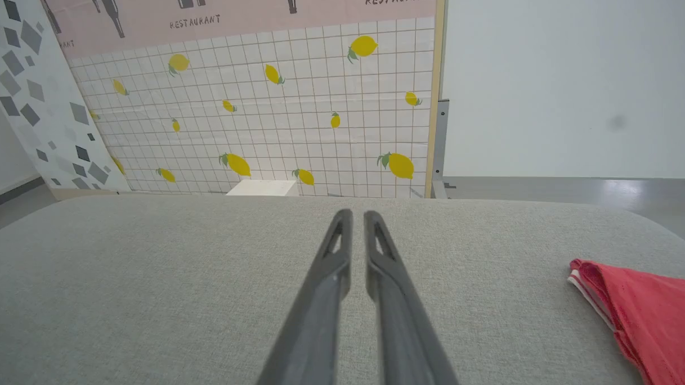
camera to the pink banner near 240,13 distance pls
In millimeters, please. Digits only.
787
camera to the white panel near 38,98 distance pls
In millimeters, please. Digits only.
1083
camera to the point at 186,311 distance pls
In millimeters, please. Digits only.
262
